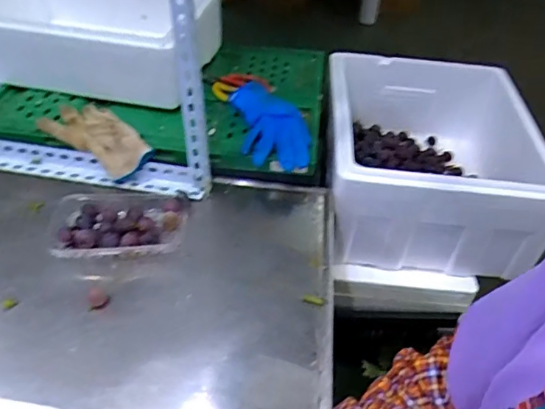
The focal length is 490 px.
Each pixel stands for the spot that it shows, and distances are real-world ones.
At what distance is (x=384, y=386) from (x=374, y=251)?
479 mm

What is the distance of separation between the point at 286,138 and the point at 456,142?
45.7 centimetres

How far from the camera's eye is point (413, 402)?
0.347 meters

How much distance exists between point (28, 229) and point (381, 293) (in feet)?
1.872

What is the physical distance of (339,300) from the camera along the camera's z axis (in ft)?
2.849

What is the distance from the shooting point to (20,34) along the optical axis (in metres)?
0.799

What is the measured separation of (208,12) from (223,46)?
0.093 meters

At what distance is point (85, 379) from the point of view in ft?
1.806

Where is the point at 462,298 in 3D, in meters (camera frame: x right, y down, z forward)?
(0.327, 0.162, 0.848)

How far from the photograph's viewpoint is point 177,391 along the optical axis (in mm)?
540

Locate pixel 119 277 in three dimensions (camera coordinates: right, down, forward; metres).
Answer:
(-0.199, 0.095, 0.640)

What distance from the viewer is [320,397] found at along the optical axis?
1.749 feet

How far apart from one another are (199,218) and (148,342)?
0.203 meters

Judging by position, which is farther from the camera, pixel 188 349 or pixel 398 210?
pixel 398 210

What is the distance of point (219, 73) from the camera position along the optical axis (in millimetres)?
932

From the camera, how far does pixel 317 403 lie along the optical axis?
1.735 ft

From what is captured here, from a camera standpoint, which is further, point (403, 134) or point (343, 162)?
point (403, 134)

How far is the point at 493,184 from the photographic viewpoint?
725mm

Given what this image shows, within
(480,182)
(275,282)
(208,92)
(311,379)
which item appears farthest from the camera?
(208,92)

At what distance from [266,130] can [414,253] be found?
324mm

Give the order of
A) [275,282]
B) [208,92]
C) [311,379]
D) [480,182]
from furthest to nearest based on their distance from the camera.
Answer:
[208,92] → [480,182] → [275,282] → [311,379]

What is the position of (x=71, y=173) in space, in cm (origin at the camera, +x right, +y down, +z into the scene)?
(-31.8, -4.8, 77.9)
